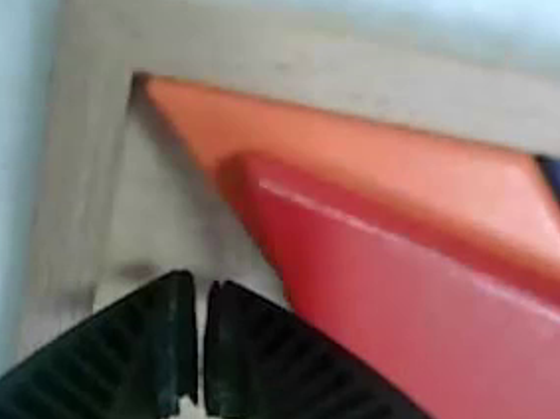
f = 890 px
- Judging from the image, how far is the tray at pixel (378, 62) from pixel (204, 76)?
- Approximately 0.8in
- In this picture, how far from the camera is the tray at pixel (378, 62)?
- Approximately 4.1in
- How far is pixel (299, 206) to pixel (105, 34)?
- Approximately 1.2in
